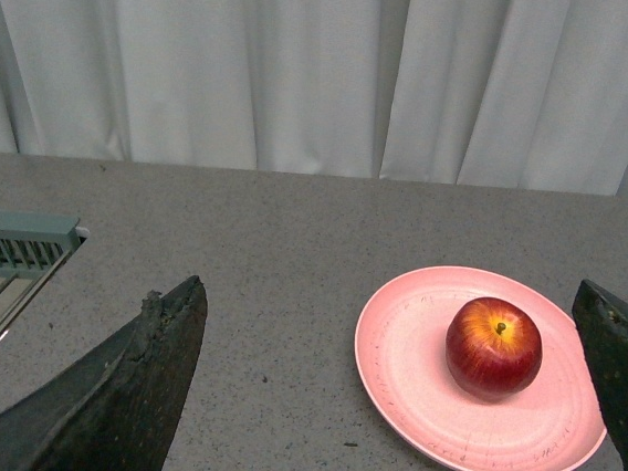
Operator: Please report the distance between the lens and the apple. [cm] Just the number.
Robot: 35.8
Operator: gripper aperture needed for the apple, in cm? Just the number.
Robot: 7.9
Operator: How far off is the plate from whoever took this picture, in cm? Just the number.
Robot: 36.9
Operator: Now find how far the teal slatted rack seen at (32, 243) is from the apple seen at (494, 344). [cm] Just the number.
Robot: 57.1
